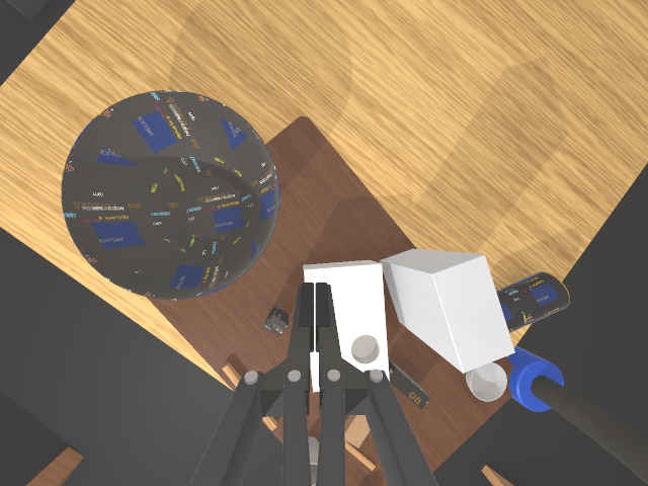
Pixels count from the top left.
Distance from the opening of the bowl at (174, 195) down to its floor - 125 mm
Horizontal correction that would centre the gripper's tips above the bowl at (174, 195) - 171 mm
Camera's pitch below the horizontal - 84°
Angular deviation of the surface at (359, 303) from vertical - 90°
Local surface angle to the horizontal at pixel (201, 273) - 61°
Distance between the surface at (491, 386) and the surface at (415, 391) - 165 mm
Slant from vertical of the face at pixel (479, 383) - 90°
